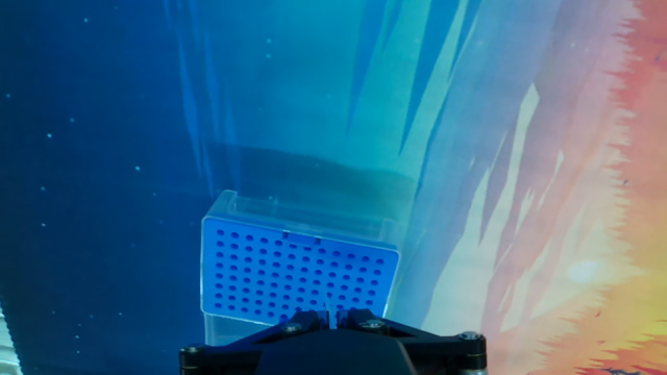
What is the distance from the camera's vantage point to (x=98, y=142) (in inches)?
11.94

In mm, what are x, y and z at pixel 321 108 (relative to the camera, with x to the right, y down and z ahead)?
(-10, -50, 277)

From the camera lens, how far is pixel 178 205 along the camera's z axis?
1.060 feet

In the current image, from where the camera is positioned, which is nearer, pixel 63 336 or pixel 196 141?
pixel 196 141

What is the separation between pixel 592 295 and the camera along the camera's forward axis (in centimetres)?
32.8

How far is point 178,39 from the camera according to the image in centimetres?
26.4

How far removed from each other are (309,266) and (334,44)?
134mm

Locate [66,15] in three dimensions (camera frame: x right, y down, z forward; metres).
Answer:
(-0.152, -0.100, 0.264)

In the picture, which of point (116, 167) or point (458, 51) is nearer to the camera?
point (458, 51)

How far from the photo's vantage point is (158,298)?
0.371 meters

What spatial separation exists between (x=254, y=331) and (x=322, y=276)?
0.357 ft

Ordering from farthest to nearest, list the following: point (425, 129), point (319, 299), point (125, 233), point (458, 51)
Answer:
point (125, 233), point (319, 299), point (425, 129), point (458, 51)

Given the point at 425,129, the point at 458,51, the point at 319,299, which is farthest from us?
the point at 319,299

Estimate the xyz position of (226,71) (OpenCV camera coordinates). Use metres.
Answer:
(-0.064, -0.071, 0.271)

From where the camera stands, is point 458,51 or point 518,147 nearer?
point 458,51

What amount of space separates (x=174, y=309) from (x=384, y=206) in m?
0.192

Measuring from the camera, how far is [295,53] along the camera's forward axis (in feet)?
0.860

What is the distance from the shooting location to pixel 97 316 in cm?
38.8

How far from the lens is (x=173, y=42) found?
26.6 cm

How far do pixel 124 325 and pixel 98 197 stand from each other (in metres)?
0.125

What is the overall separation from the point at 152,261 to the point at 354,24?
22.7 cm

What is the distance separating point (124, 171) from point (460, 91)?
0.721 ft

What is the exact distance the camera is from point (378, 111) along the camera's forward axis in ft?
0.902
